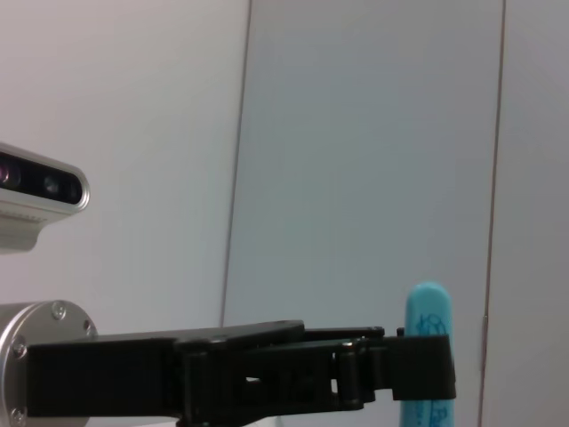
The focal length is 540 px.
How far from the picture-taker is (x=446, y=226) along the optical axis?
538 millimetres

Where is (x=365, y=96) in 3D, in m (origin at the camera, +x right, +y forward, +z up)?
(0.089, 0.640, 0.140)

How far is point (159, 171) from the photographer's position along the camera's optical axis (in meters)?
0.753

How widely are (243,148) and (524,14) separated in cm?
42.7

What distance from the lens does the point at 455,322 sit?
51.7 centimetres

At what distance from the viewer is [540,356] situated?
456mm

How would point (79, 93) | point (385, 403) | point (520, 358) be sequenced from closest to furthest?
point (520, 358) < point (385, 403) < point (79, 93)

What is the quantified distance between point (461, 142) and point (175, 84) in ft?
1.398

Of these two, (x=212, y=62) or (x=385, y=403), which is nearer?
(x=385, y=403)

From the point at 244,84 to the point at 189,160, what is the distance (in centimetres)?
15.2

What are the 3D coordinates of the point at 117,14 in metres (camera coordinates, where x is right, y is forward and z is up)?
(-0.234, 0.736, 0.271)

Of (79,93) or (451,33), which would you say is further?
(79,93)

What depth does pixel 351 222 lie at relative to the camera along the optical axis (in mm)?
630

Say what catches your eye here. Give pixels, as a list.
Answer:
- scissors [428, 310]

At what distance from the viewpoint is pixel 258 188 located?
0.769 metres

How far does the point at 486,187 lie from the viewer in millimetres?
512

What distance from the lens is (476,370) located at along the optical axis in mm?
495

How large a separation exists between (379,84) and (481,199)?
0.194 meters
